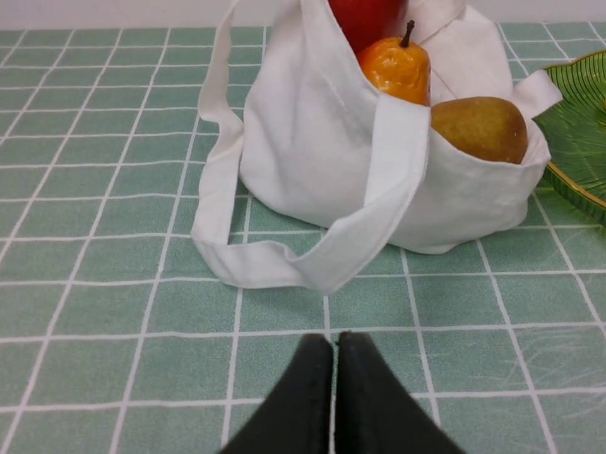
Question: Work out how far point (78, 63) is from the camera's viewpoint. (in centimeters)
Answer: approx. 52.3 centimeters

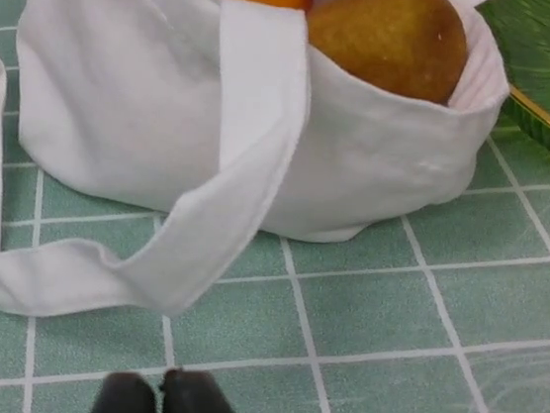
Question: Work out how far point (45, 362) is from the camera's viewpoint. (in centimeters)
Answer: approx. 29.3 centimeters

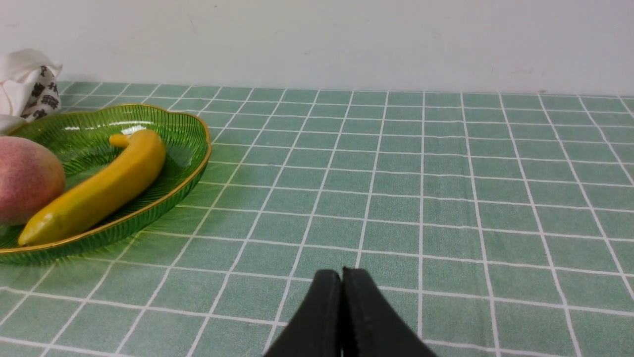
Question: Work out how far point (298, 326) is from the camera's viewpoint. (in centimeters)
Answer: approx. 8.6 centimeters

